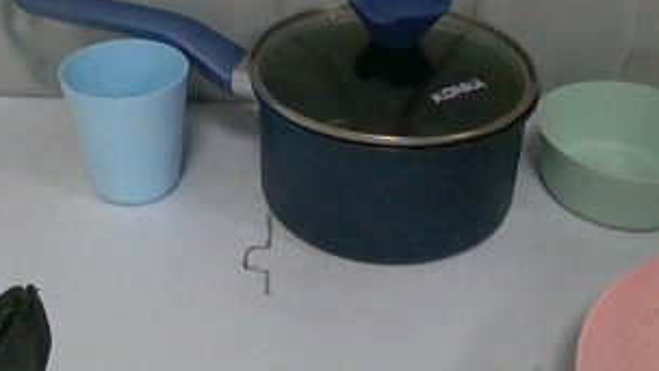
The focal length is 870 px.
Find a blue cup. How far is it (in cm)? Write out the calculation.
Location: (137, 159)
Endpoints: (123, 40), (123, 202)
Size in pixels = 202 − 40 = 162 px
Real size ≈ 10.2 cm
Depth = focal length × real size ÷ size in pixels = 870 × 10.2 ÷ 162 = 54.8 cm
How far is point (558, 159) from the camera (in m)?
0.534
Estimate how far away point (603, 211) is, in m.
0.525
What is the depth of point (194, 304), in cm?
46.9
